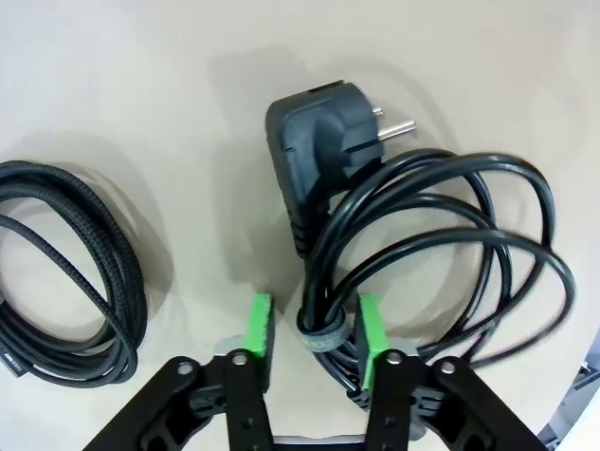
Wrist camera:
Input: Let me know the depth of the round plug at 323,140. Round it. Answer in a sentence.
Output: The range from the camera to the round plug at 323,140 is 0.10 meters.
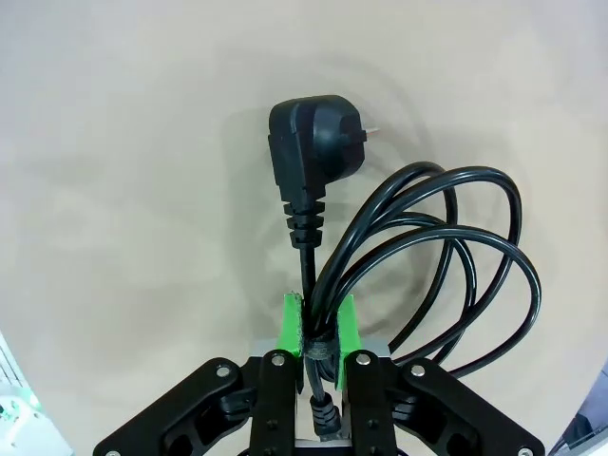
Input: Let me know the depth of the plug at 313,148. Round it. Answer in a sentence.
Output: The range from the camera to the plug at 313,148 is 0.12 meters.
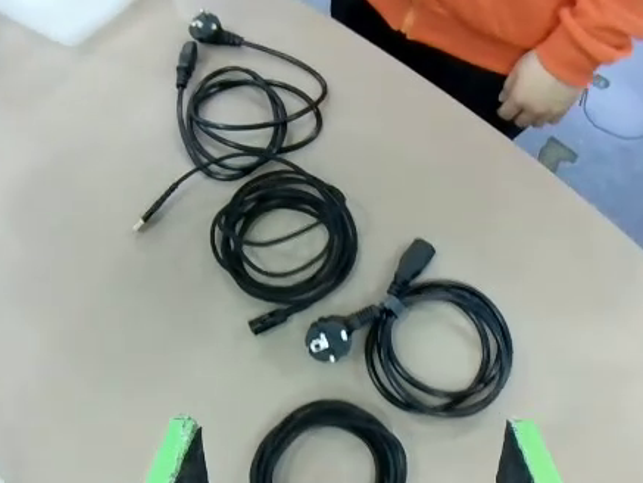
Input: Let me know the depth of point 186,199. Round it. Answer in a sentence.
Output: The range from the camera to point 186,199 is 0.51 meters.
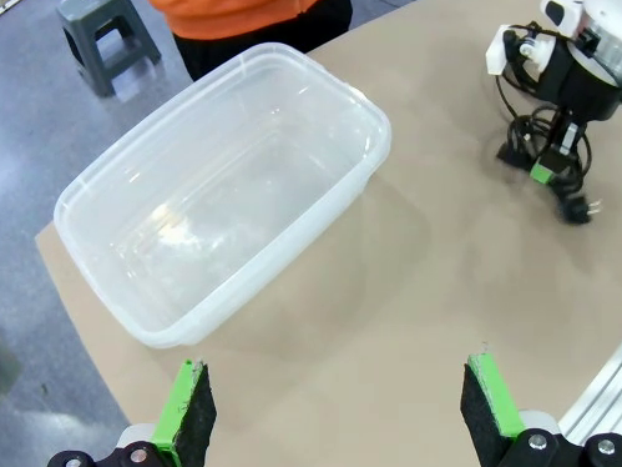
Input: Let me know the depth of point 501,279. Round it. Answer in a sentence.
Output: The range from the camera to point 501,279 is 0.50 meters.
